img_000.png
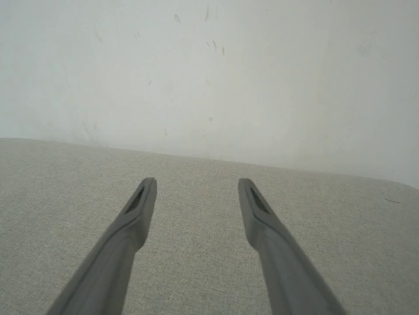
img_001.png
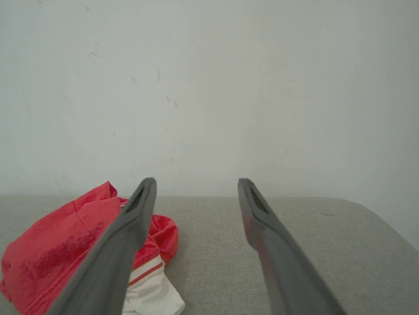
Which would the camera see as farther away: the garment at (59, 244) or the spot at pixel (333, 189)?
the spot at pixel (333, 189)
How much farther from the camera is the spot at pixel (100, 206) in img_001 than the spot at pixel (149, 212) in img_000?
17.1 cm
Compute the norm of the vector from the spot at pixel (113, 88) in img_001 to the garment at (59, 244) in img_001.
around 40.9 cm
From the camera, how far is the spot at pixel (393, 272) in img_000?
around 23.6 cm
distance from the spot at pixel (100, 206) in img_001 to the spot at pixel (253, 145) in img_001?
around 39.5 cm
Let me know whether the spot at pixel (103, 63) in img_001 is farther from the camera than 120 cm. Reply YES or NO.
NO
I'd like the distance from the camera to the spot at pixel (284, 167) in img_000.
around 55.9 cm
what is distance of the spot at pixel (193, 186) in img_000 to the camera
around 34.5 cm
